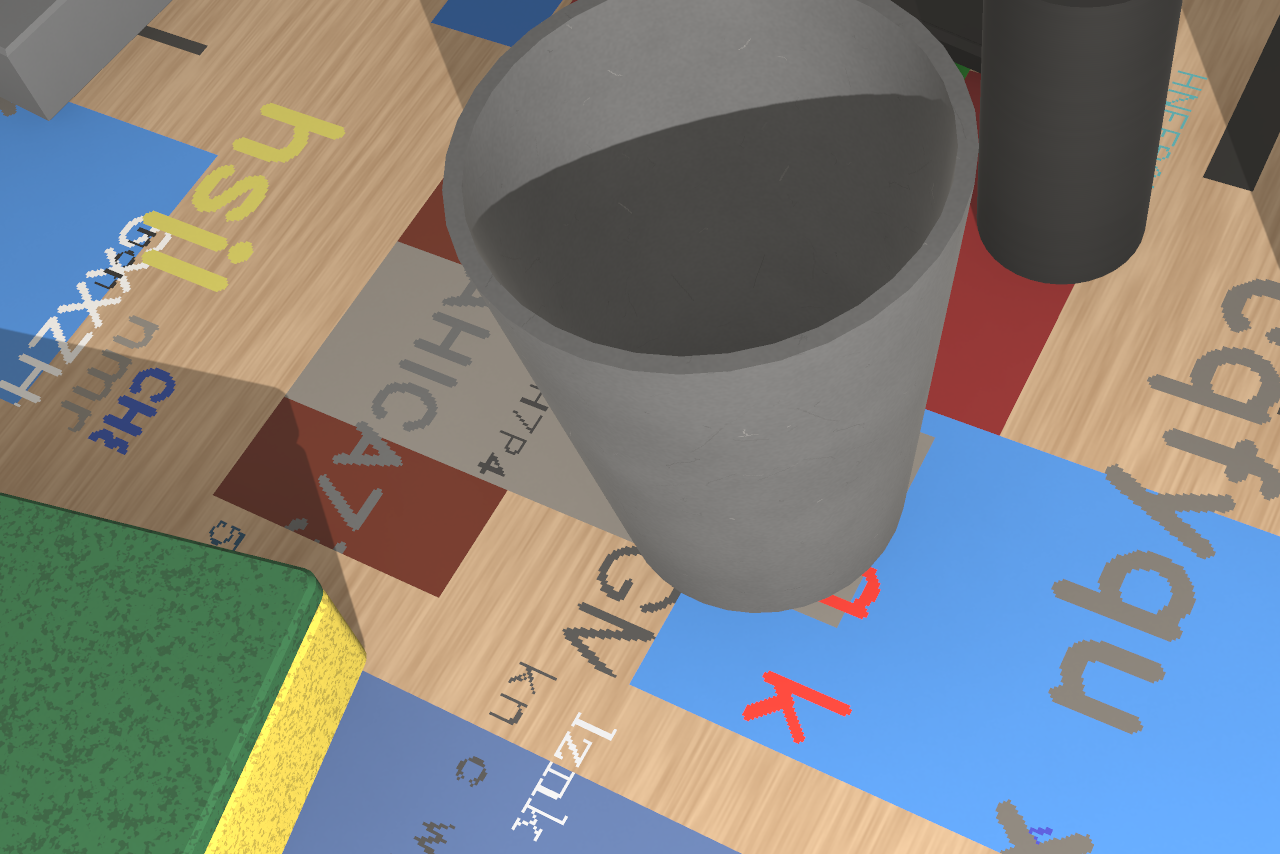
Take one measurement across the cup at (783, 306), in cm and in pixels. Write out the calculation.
Physical size ~ 6.9 cm
Edges: (488, 306), (947, 306)
Size in pixels = 947 - 488 = 459 px
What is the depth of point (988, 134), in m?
0.33
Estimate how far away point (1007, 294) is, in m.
0.35
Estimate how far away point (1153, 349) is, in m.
0.34
